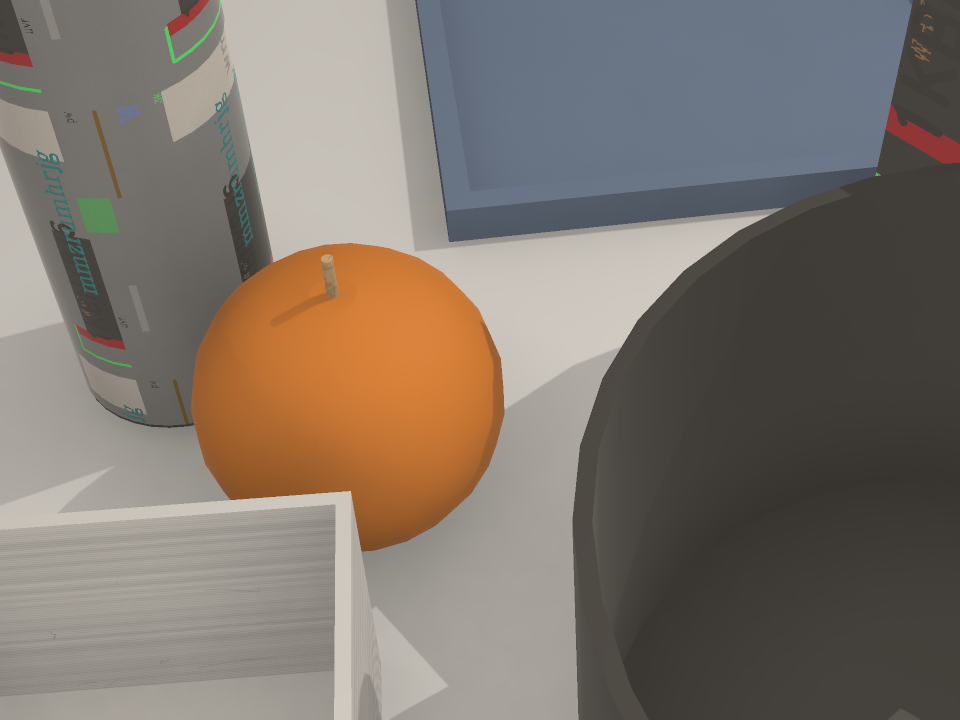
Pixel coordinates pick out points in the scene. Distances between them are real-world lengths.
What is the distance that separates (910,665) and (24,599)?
0.181 metres

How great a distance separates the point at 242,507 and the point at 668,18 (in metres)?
0.268

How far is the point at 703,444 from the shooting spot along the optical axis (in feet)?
0.931

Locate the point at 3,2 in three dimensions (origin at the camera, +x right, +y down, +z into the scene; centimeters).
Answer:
(-8.8, -6.6, 25.9)

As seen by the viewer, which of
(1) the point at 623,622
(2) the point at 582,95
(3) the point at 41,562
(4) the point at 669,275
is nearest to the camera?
(3) the point at 41,562

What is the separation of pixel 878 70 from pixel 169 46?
0.247 m

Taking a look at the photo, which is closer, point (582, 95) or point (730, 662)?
point (730, 662)

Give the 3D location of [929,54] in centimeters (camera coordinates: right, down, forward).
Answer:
(9.9, -6.7, 30.9)

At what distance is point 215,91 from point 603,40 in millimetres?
193

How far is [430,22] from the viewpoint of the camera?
1.475 feet

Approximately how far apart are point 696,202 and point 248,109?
0.146 m

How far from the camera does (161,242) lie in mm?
304

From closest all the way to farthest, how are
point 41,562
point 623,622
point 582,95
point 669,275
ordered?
point 41,562, point 623,622, point 669,275, point 582,95

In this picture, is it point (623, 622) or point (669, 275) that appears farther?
point (669, 275)

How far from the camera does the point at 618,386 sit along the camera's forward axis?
0.752 ft

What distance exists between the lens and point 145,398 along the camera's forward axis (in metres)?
0.340

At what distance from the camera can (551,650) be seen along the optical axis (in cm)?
30.5

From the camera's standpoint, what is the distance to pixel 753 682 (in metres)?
0.293

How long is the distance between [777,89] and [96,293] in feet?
0.735

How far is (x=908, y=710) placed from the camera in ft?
0.942

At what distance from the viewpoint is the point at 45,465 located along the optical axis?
346 millimetres

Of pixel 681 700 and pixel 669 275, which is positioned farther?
pixel 669 275

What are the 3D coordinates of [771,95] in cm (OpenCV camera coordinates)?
(9.0, -8.1, 43.1)
